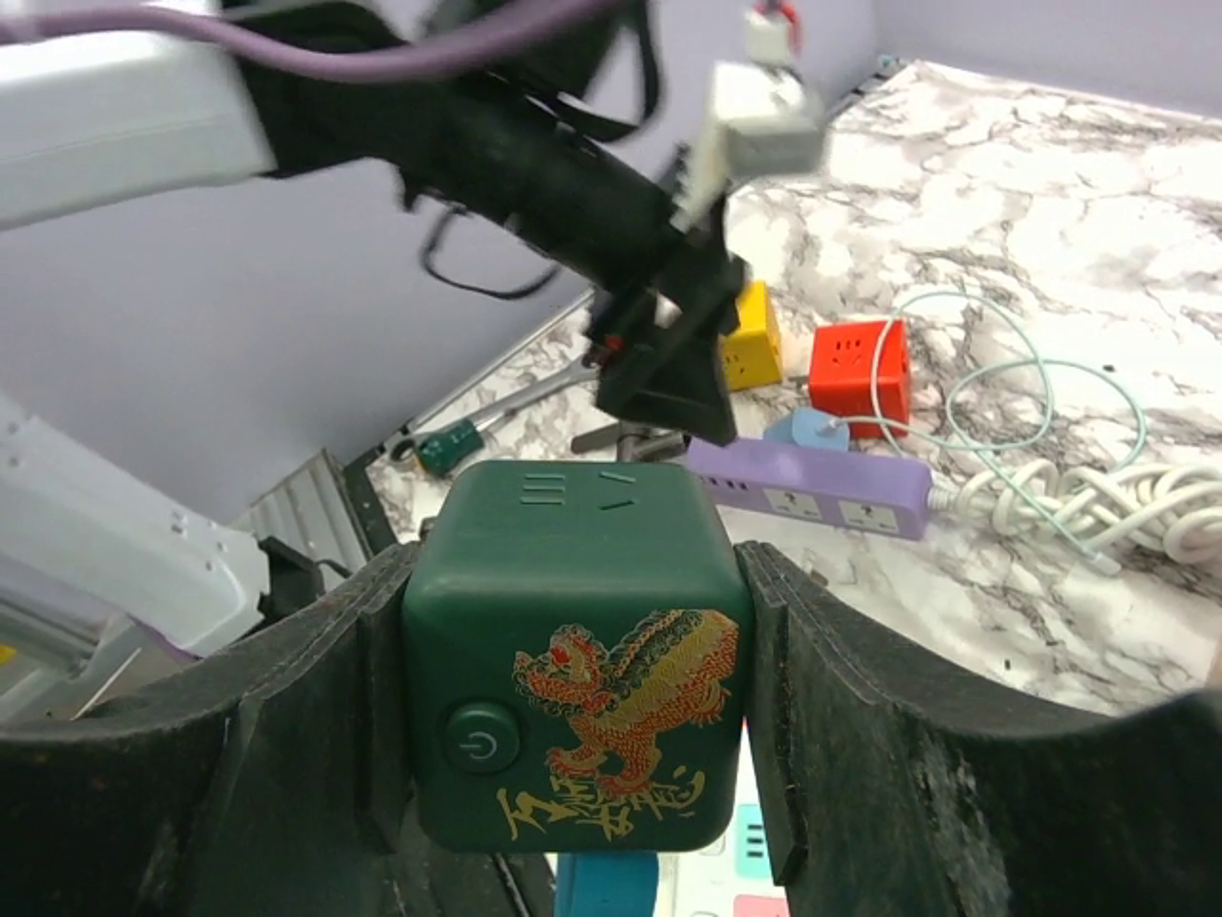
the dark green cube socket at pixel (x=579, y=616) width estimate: 0.053m
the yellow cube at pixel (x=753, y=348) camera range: 0.560m
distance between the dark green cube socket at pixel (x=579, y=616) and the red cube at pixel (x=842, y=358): 0.427m
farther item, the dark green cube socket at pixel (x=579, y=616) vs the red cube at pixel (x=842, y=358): the red cube
